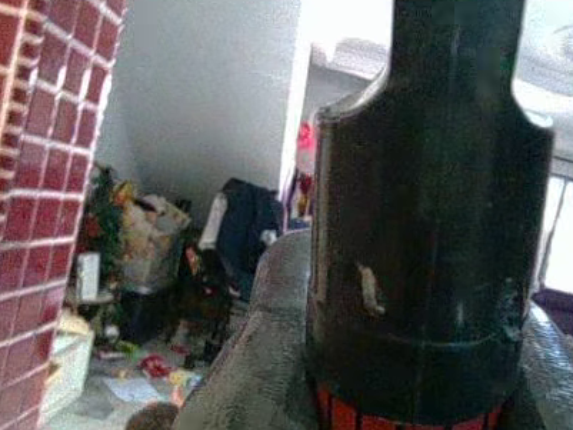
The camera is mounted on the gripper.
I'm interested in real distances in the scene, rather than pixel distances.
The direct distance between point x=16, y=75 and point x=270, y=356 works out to 51.8 cm.
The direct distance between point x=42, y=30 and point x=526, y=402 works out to 54.4 cm.
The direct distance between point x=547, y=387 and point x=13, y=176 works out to 53.4 cm.
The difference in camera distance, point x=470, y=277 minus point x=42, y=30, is -46.8 cm.
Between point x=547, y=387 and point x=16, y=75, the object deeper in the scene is point x=16, y=75.
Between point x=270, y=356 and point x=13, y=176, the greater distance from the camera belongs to point x=13, y=176.
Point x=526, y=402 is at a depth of 5.8 cm.
